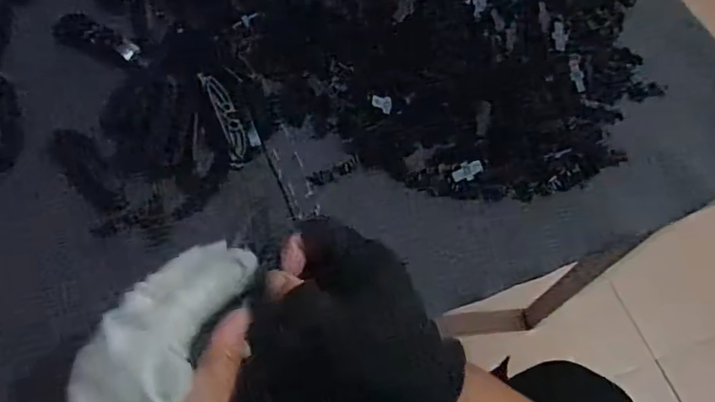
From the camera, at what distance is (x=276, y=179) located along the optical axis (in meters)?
0.430

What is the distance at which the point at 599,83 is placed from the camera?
480mm

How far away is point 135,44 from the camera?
46.6 centimetres

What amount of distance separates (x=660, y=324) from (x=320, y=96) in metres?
0.704

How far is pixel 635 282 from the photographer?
0.899 meters

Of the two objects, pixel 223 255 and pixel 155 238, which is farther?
pixel 155 238

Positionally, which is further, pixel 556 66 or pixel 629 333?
pixel 629 333

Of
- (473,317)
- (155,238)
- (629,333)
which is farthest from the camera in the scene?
(629,333)

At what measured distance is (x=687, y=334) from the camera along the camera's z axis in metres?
0.852

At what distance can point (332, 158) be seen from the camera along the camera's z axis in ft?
1.432

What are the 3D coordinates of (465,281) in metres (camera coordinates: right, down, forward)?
(0.072, 0.053, 0.391)

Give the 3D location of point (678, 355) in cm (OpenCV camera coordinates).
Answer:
(47.6, 22.8, 87.6)

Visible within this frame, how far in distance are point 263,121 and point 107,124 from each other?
0.119m

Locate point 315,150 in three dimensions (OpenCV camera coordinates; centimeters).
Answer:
(-3.2, -3.9, 43.9)

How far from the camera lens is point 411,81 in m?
0.442

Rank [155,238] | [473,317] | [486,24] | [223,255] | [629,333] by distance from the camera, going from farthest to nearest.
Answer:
[629,333]
[473,317]
[486,24]
[155,238]
[223,255]

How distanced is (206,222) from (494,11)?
27.5cm

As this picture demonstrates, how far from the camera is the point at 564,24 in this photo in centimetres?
47.0

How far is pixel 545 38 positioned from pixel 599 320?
656 millimetres

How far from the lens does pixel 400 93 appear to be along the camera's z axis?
44.2cm

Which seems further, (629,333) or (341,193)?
(629,333)

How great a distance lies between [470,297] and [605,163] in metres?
0.156

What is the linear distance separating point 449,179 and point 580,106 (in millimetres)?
132
